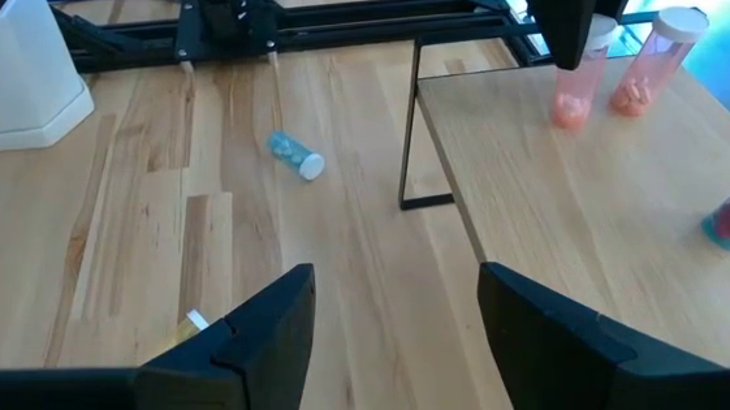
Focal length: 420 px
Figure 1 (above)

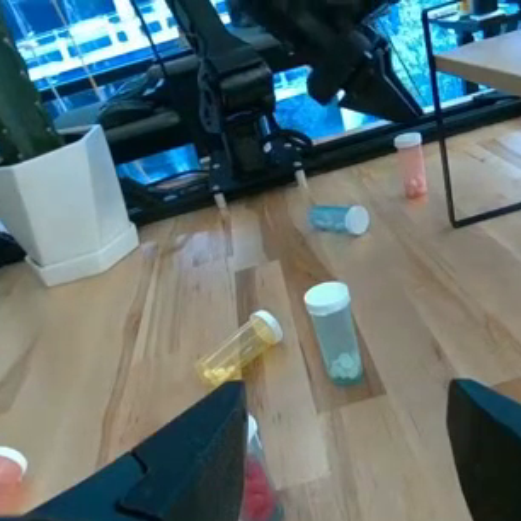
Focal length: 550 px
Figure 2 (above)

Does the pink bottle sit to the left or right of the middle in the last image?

Right.

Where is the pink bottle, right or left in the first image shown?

Right.

